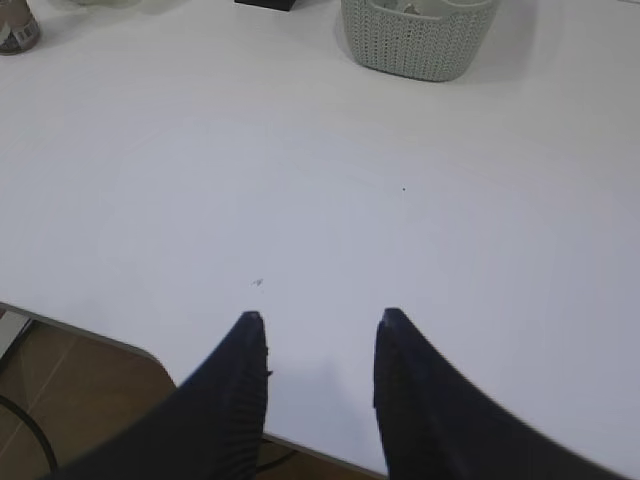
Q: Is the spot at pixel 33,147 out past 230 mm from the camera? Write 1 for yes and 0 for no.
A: 1
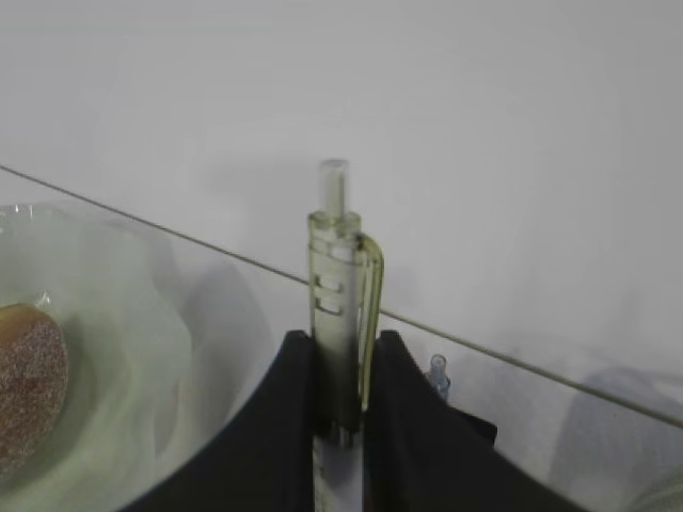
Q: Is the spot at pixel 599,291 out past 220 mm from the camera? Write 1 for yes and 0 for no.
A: 1
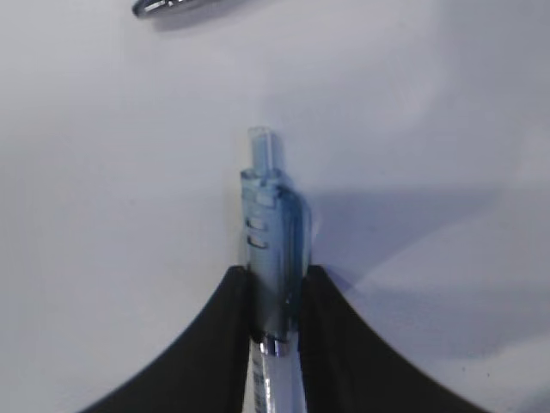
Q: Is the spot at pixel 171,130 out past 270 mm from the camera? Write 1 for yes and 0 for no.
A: 0
